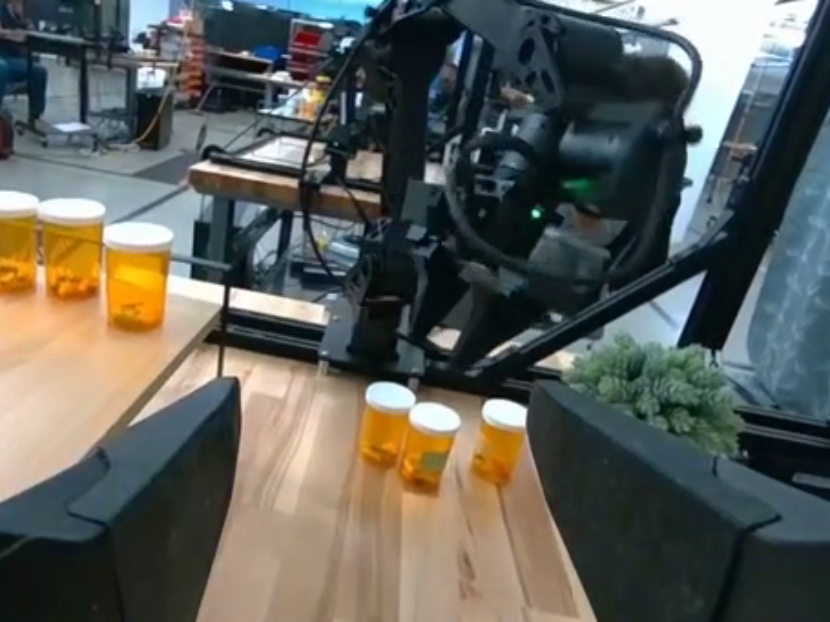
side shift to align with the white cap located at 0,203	Left by 25.6 cm.
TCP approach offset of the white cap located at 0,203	32.2 cm.
